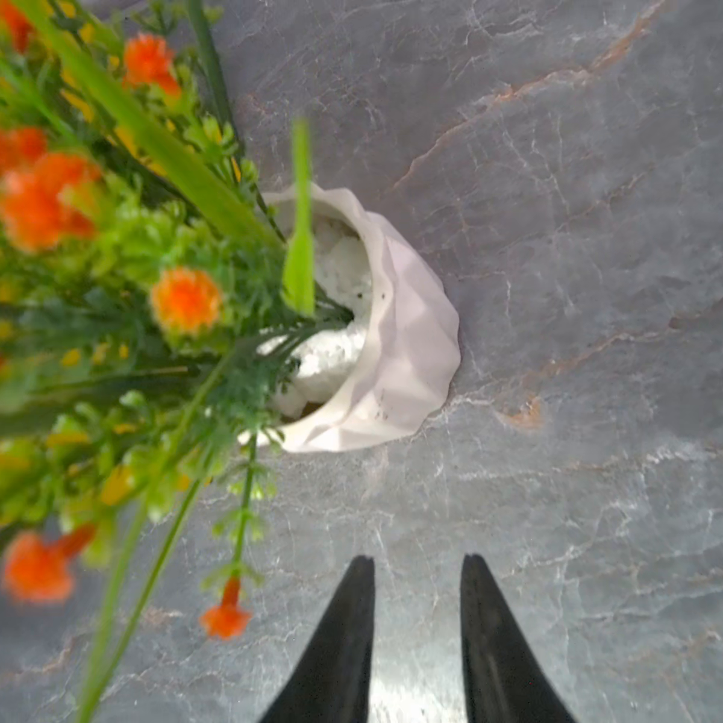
The white pot seen at (395, 390) sits 2.3 inches from the gripper's fingertips.
